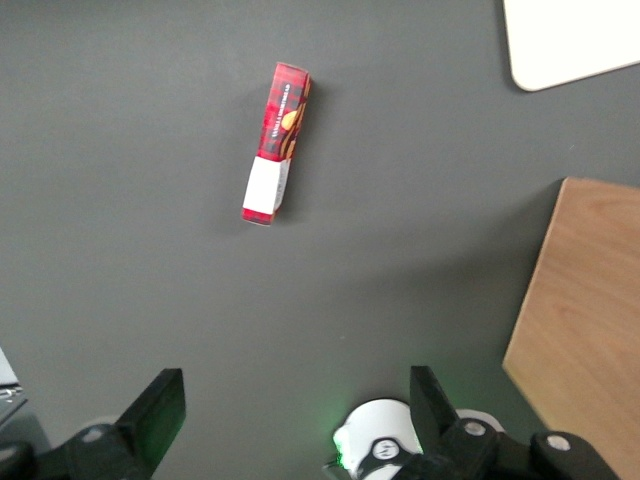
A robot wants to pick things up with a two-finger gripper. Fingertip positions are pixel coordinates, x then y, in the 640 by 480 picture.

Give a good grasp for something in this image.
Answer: [[249, 134], [298, 154]]

